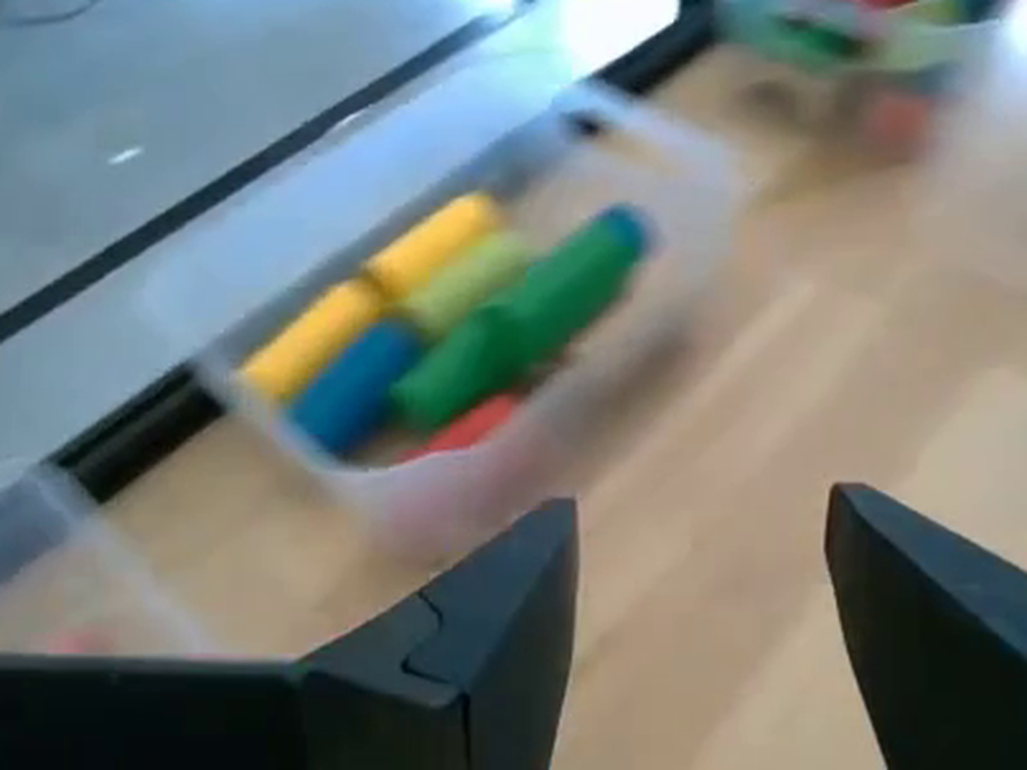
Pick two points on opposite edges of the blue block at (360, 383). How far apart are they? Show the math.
Actual size: about 3.0 cm
Edges: (335, 358), (387, 410)
Apparent size = sqrt((387 - 335)^2 + (410 - 358)^2) = 74 px
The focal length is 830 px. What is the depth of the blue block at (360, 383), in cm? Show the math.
Distance from the camera = focal length * actual size / apparent size = 830 * 3.0 / 74 = 33.6 cm
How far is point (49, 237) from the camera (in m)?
1.70
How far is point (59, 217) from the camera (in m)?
1.73
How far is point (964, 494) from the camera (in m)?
0.32
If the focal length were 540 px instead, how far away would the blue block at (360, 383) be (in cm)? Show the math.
Distance from the camera = focal length * actual size / apparent size = 540 * 3.0 / 74 = 21.9 cm
